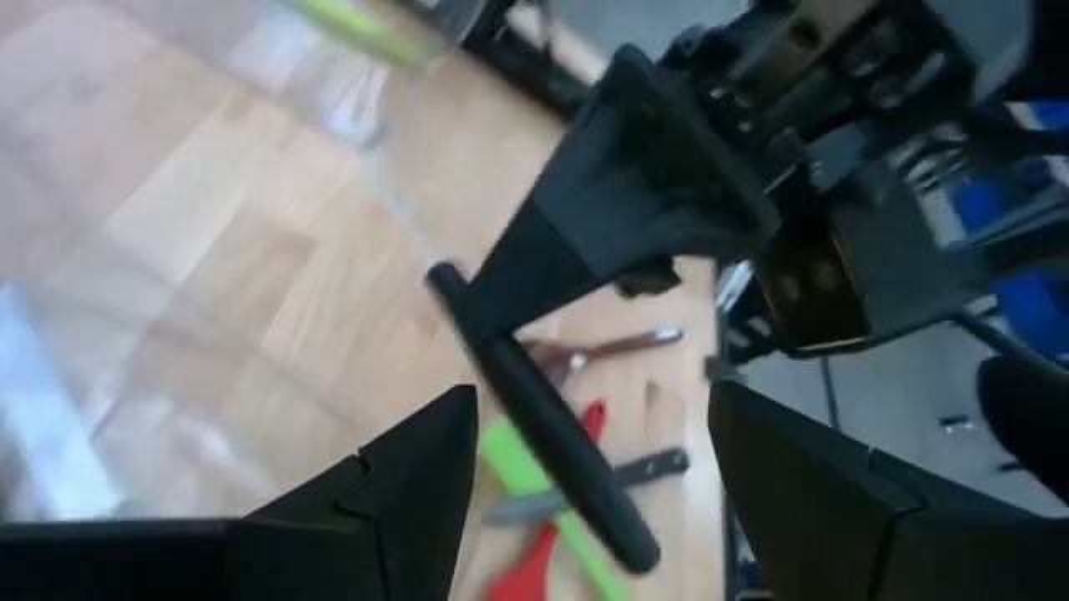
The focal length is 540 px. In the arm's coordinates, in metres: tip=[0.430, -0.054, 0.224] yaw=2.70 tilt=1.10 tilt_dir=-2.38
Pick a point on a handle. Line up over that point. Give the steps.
Handle: at (570, 456)
Where the gripper would land: (296, 567)
Error right in the image ≈ 0.018 m
Error up in the image ≈ 0.001 m
Image right, in the arm's axes = (cos(yaw), sin(yaw)) = (cos(2.70), sin(2.70)) = (-0.904, 0.427)
Image up, in the arm's axes = (-sin(yaw), cos(yaw)) = (-0.427, -0.904)
Move = error right · image right + error up · image up = 0.018 · (-0.904, 0.427) + 0.001 · (-0.427, -0.904) = (-0.017, 0.007) m
Goal = tip + move = (0.430, -0.054) + (-0.017, 0.007) = (0.413, -0.047) m
Distance to move = √((-0.017)² + 0.007²) = 0.018 m
Already lined up (within 0.02 m)? 0.018 < 0.02, so yes
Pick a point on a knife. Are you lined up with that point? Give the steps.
Knife: at (531, 508)
Where the gripper would land: (296, 567)
Error right in the image ≈ 0.114 m
Error up in the image ≈ 0.040 m
Image right, in the arm's axes = (cos(yaw), sin(yaw)) = (cos(2.70), sin(2.70)) = (-0.904, 0.427)
Image up, in the arm's axes = (-sin(yaw), cos(yaw)) = (-0.427, -0.904)
Move = error right · image right + error up · image up = 0.114 · (-0.904, 0.427) + 0.040 · (-0.427, -0.904) = (-0.120, 0.013) m
Goal = tip + move = (0.430, -0.054) + (-0.120, 0.013) = (0.310, -0.041) m
Distance to move = √((-0.120)² + 0.013²) = 0.121 m
Lined up (within 0.02 m)? 0.121 ≥ 0.02, so no
